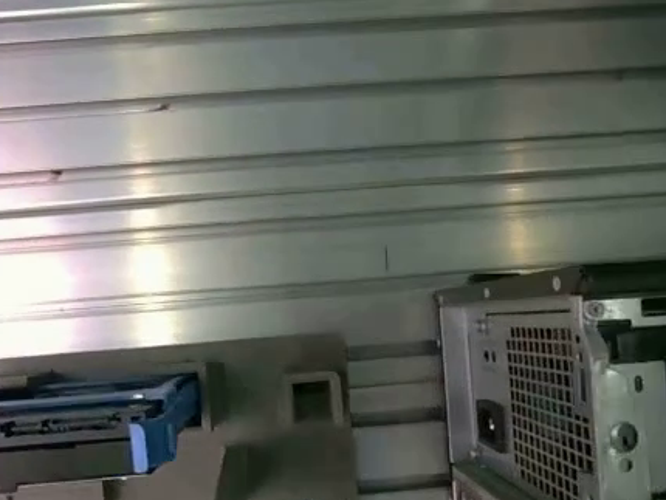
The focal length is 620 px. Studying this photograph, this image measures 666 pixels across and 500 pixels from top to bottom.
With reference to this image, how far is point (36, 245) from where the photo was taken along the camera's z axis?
0.354 meters

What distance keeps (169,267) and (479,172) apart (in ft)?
0.648

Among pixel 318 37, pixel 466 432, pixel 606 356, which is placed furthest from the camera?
pixel 318 37

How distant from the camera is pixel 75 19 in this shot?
0.372 m

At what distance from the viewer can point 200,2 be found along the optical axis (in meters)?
0.382

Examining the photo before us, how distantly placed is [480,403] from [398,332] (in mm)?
63

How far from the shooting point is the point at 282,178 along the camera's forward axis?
1.234ft

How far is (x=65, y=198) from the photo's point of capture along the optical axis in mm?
359

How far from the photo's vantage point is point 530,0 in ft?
1.338

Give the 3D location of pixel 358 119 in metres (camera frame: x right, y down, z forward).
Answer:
(0.015, -0.079, 0.386)

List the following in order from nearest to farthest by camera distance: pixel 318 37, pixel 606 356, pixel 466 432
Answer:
1. pixel 606 356
2. pixel 466 432
3. pixel 318 37

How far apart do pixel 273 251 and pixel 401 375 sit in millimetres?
107

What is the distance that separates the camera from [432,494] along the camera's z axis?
36.4cm

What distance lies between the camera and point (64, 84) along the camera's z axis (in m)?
0.367

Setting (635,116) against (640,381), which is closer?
(640,381)

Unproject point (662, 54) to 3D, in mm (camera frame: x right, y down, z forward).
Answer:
(206, -122, 415)

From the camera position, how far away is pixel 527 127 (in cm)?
39.9

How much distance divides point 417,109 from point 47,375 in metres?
0.274

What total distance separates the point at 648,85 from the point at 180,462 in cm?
36.9

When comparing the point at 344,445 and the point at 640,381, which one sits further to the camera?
the point at 344,445

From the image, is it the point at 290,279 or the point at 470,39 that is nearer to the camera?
the point at 290,279

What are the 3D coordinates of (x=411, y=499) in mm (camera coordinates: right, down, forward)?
(47, 149, 362)

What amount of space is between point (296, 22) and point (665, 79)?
0.769 ft
